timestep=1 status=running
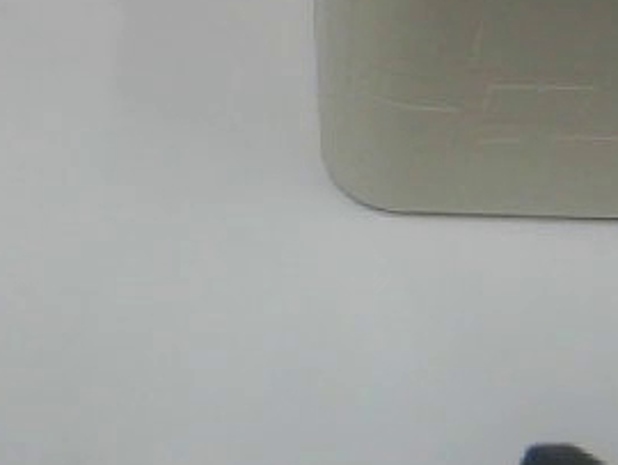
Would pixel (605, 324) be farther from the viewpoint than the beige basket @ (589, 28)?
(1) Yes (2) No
(1) Yes
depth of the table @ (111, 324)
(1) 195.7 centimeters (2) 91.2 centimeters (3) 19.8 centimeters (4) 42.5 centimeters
(4) 42.5 centimeters
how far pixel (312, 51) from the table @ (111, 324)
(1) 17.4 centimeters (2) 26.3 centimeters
(1) 17.4 centimeters
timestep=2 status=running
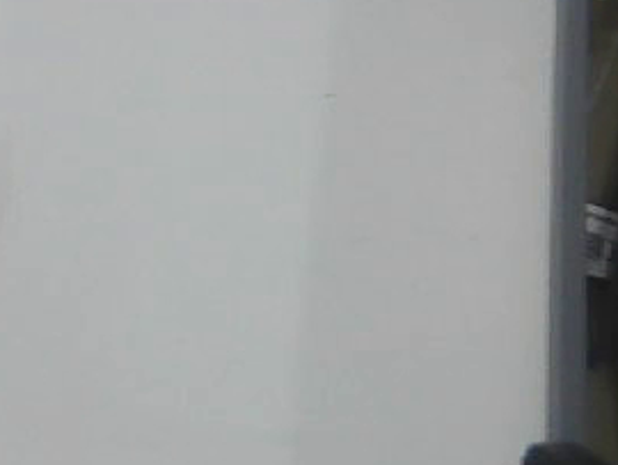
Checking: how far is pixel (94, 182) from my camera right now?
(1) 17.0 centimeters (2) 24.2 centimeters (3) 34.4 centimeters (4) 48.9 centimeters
(4) 48.9 centimeters
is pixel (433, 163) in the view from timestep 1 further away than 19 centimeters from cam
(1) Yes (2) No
(1) Yes
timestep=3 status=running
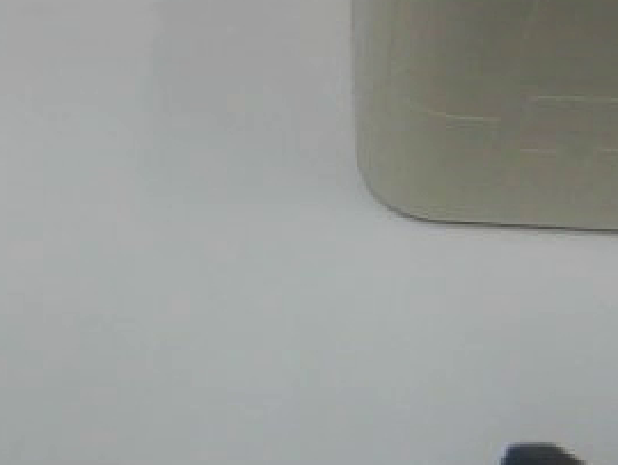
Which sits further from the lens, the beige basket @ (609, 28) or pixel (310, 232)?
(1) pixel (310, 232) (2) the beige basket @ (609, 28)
(1) pixel (310, 232)
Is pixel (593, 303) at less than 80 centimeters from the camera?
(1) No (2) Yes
(2) Yes
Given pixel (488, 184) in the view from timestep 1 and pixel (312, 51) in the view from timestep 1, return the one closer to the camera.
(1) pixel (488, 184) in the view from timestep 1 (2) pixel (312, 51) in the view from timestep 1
(1) pixel (488, 184) in the view from timestep 1
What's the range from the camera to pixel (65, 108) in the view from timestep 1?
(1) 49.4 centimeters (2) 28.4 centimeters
(1) 49.4 centimeters
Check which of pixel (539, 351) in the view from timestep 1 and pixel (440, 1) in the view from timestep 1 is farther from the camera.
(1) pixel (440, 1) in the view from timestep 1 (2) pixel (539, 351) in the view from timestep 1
(2) pixel (539, 351) in the view from timestep 1
